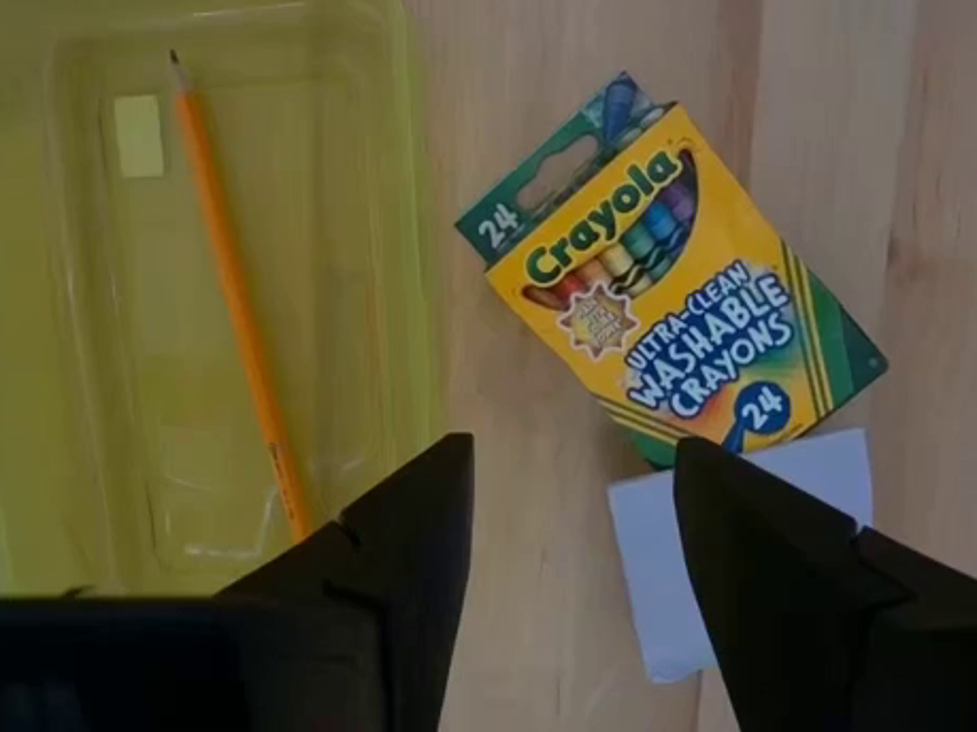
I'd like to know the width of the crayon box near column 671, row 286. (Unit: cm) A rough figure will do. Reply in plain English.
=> The span of the crayon box near column 671, row 286 from edge to edge is 7 cm.
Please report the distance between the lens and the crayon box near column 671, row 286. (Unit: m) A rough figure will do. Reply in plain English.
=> Along the camera's viewing axis, the crayon box near column 671, row 286 is 0.20 m out.
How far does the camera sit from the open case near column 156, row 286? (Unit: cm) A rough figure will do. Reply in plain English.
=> The camera is separated from the open case near column 156, row 286 by 22 cm.
